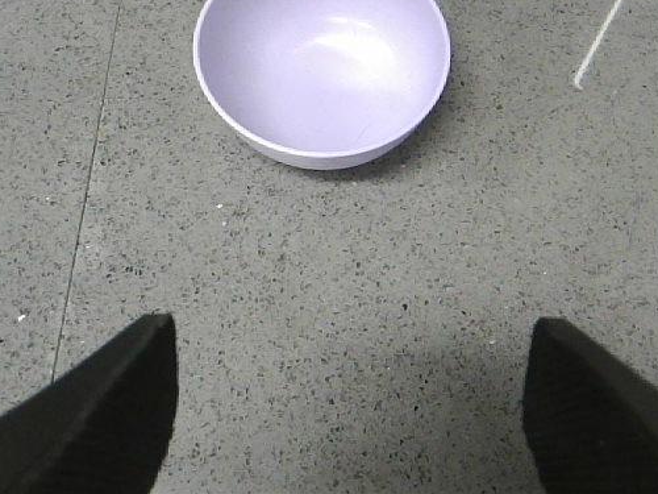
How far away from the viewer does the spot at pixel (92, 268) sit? 355mm
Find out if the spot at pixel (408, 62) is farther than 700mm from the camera no
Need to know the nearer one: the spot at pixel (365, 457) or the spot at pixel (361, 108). the spot at pixel (365, 457)
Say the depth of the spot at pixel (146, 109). 387mm
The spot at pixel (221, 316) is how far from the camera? 345mm
